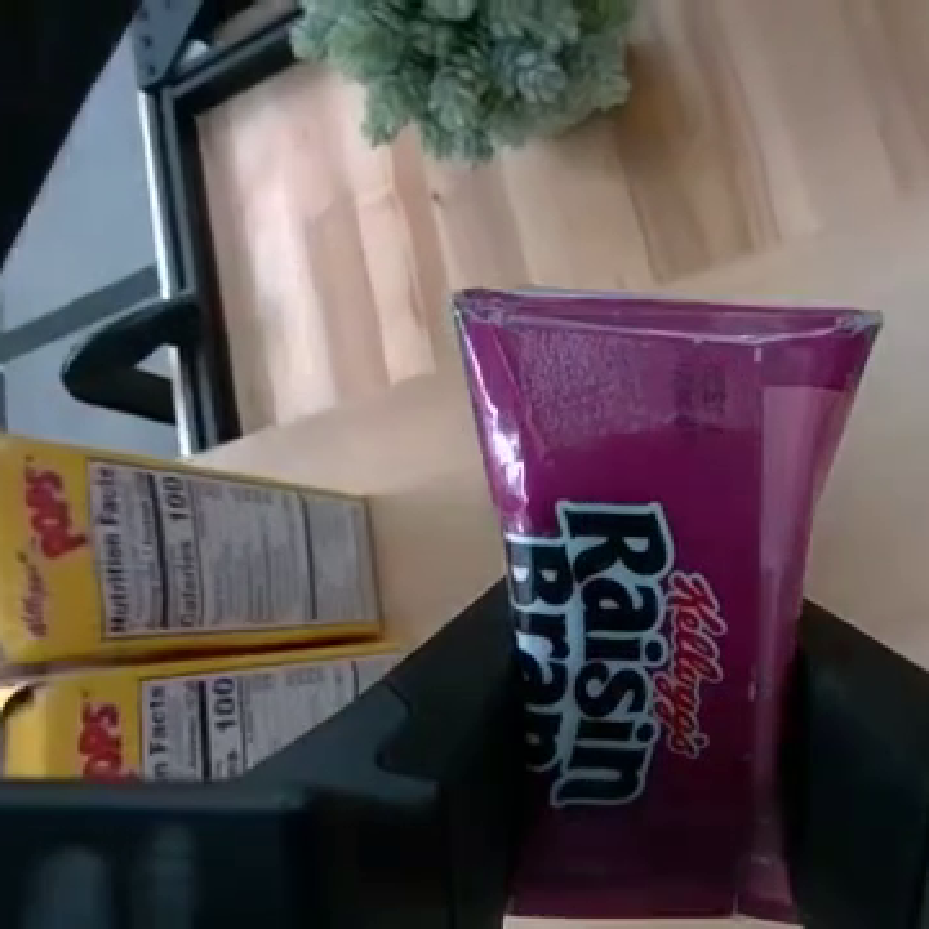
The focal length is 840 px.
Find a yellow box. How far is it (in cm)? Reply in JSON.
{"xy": [24, 553], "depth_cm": 15.1}
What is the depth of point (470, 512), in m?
0.245
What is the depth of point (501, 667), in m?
0.077
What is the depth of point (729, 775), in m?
0.078
